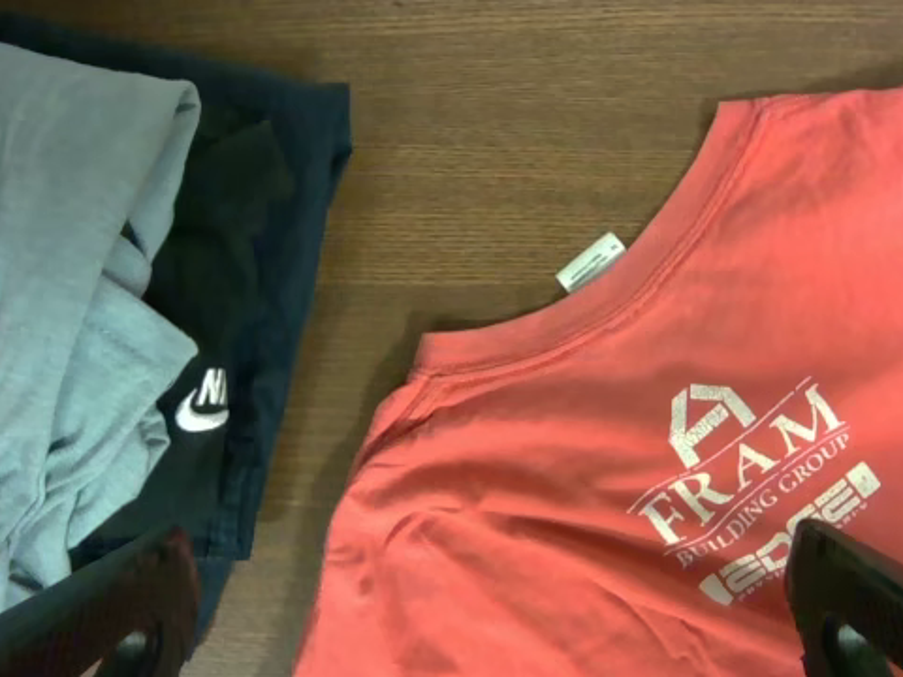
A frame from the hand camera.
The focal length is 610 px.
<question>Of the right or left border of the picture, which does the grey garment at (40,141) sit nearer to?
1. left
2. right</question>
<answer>1</answer>
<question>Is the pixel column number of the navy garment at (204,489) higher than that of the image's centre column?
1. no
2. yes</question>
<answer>1</answer>
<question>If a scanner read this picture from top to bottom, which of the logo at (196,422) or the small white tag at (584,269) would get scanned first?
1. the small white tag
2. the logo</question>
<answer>1</answer>
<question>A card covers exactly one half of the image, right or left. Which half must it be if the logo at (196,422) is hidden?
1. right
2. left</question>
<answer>2</answer>
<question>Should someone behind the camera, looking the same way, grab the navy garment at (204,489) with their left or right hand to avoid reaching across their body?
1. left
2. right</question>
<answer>1</answer>
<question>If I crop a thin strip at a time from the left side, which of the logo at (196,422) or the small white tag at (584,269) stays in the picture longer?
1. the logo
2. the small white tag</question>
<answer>2</answer>
